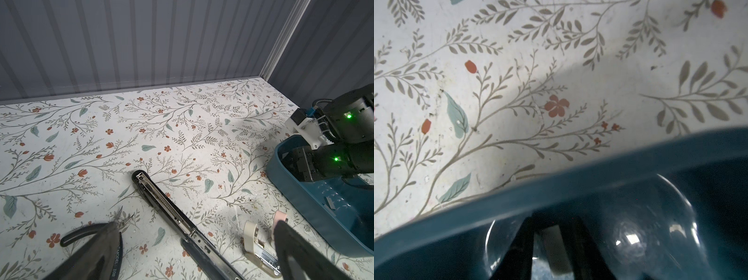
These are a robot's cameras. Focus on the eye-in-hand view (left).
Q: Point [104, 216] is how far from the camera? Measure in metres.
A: Point [104, 216] sits about 0.27 metres away.
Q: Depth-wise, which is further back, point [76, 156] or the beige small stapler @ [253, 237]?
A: point [76, 156]
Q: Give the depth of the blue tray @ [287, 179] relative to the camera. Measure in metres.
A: 0.32 metres from the camera.
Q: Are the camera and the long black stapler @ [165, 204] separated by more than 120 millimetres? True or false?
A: true
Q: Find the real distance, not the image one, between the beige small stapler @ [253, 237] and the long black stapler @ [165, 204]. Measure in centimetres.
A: approx 14 centimetres
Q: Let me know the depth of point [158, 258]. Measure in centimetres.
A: Roughly 25 centimetres.
